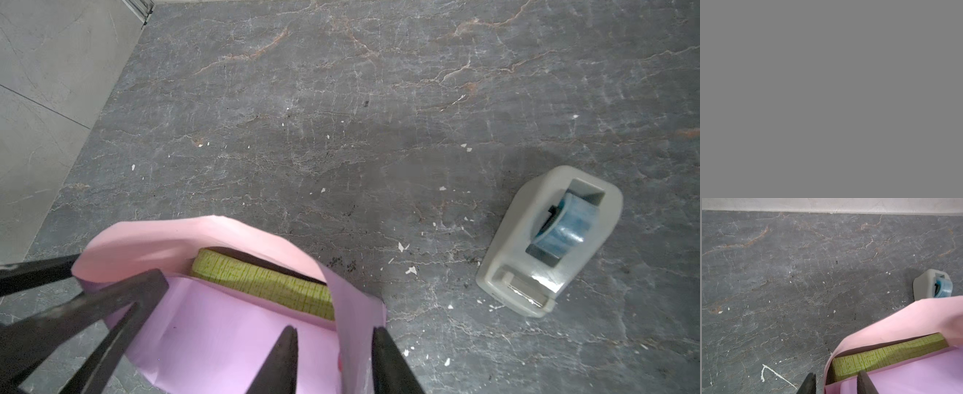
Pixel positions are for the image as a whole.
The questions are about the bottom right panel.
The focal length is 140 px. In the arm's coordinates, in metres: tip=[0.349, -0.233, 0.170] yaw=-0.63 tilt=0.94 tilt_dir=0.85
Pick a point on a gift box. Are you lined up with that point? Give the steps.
Gift box: at (884, 355)
Where the gripper would land if lowered vertically: (832, 381)
Offset right in the picture ≈ 0.051 m
Offset up in the picture ≈ 0.021 m
Picture right, in the arm's axes = (cos(yaw), sin(yaw)) = (cos(-0.63), sin(-0.63)) = (0.808, -0.589)
Picture up, in the arm's axes = (-sin(yaw), cos(yaw)) = (0.589, 0.808)
Move = offset right × picture right + offset up × picture up = 0.051 × (0.808, -0.589) + 0.021 × (0.589, 0.808) = (0.054, -0.013) m
Goal = tip + move = (0.349, -0.233) + (0.054, -0.013) = (0.403, -0.246) m
Length of the move = √(0.054² + (-0.013)²) = 0.056 m
Lined up (within 0.02 m)? 0.056 ≥ 0.02, so no
